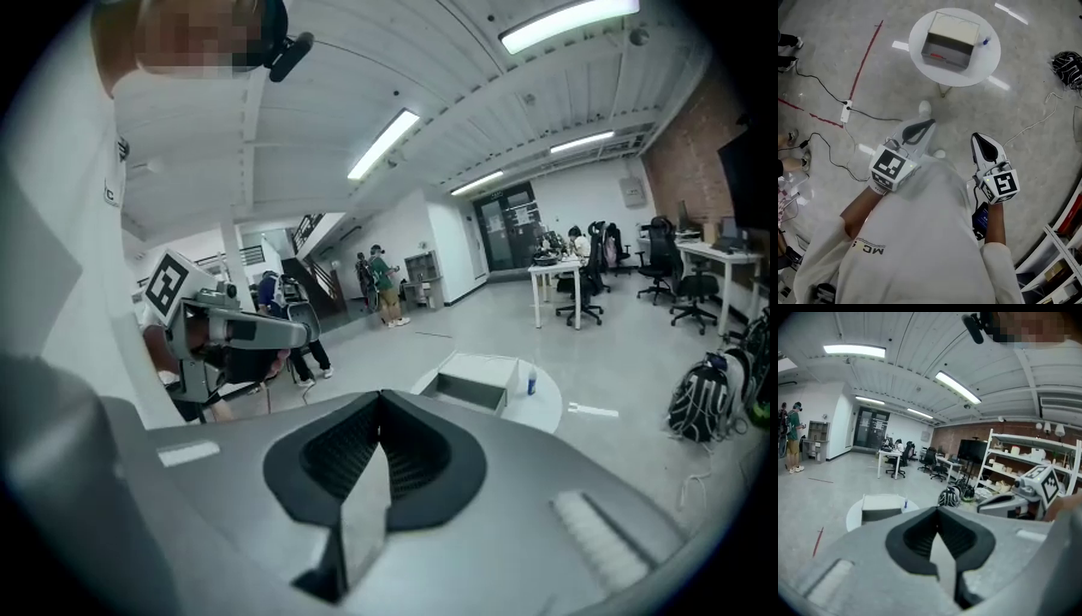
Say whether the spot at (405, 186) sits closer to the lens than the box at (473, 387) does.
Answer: No.
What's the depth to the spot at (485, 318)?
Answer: 9.0 ft.
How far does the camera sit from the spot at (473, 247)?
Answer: 15.1 ft.
